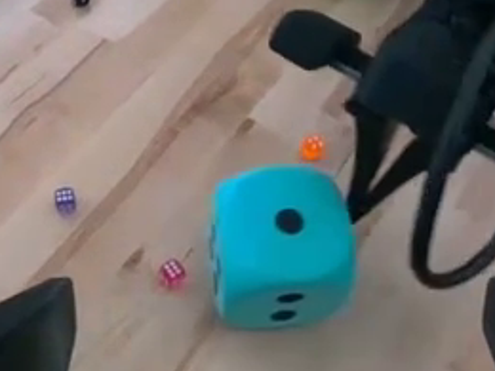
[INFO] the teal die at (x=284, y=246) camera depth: 0.35 m
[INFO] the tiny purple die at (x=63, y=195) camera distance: 0.44 m
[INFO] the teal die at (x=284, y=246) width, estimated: 0.08 m
